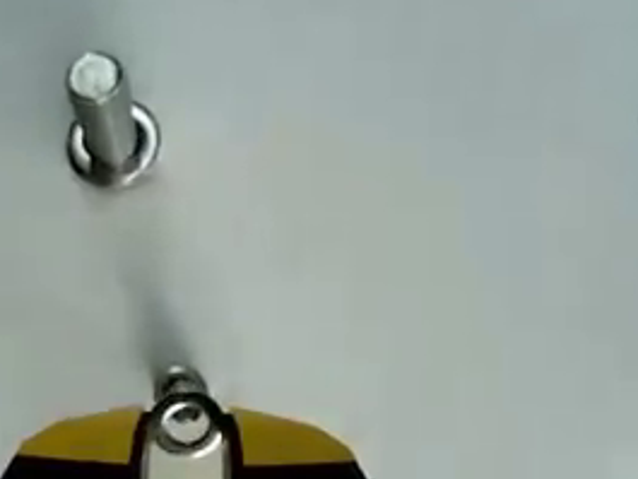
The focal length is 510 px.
Relative to the camera, the surface at (355, 116) sits at a depth of twenty-three centimetres.
The surface at (27, 138) and the surface at (355, 116) sit about fifteen centimetres from each other.
The depth at the surface at (569, 27) is thirty centimetres.
The depth at the surface at (227, 340) is nineteen centimetres.
The surface at (583, 333) lies at roughly twenty-four centimetres from the camera.
The distance separating the surface at (480, 249) and the surface at (569, 27) is roughly eighteen centimetres.
Comparing the surface at (480, 249) and the surface at (357, 434), the more distant object is the surface at (480, 249).
The distance of the surface at (227, 340) from the surface at (583, 333) is about nineteen centimetres.
